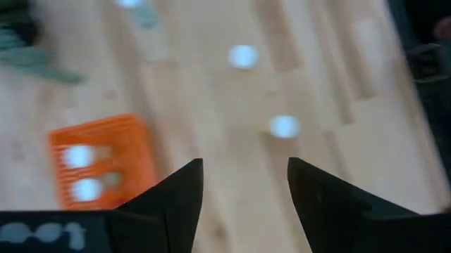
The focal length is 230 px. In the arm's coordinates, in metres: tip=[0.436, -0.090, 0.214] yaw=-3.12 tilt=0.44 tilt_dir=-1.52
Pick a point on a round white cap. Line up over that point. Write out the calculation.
Round white cap: at (87, 187)
Where the gripper would land: (236, 156)
Offset right in the image ≈ -0.174 m
Offset up in the image ≈ -0.033 m
Image right, in the arm's axes = (cos(yaw), sin(yaw)) = (cos(-3.12), sin(-3.12)) = (-1.000, -0.022)
Image up, in the arm's axes = (-sin(yaw), cos(yaw)) = (0.022, -1.000)
Move = offset right × image right + offset up × image up = -0.174 × (-1.000, -0.022) + (-0.033) × (0.022, -1.000) = (0.173, 0.037) m
New position = tip + move = (0.436, -0.090) + (0.173, 0.037) = (0.609, -0.053) m
Distance to move = √(0.173² + 0.037²) = 0.177 m
Lined up before the move (within 0.02 m)? 0.177 ≥ 0.02, so no
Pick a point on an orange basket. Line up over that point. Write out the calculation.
Orange basket: at (118, 132)
Where the gripper would land: (236, 156)
Offset right in the image ≈ -0.166 m
Offset up in the image ≈ 0.034 m
Image right, in the arm's axes = (cos(yaw), sin(yaw)) = (cos(-3.12), sin(-3.12)) = (-1.000, -0.022)
Image up, in the arm's axes = (-sin(yaw), cos(yaw)) = (0.022, -1.000)
Move = offset right × image right + offset up × image up = -0.166 × (-1.000, -0.022) + 0.034 × (0.022, -1.000) = (0.167, -0.030) m
New position = tip + move = (0.436, -0.090) + (0.167, -0.030) = (0.603, -0.120) m
Distance to move = √(0.167² + (-0.030)²) = 0.170 m
Lined up before the move (within 0.02 m)? 0.170 ≥ 0.02, so no
